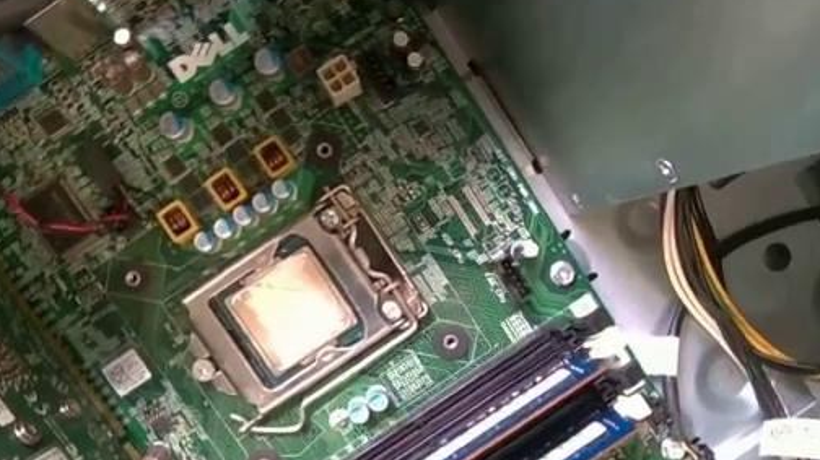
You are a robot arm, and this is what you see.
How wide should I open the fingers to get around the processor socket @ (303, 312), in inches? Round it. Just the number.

3

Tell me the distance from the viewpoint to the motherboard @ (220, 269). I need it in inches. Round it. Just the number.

8

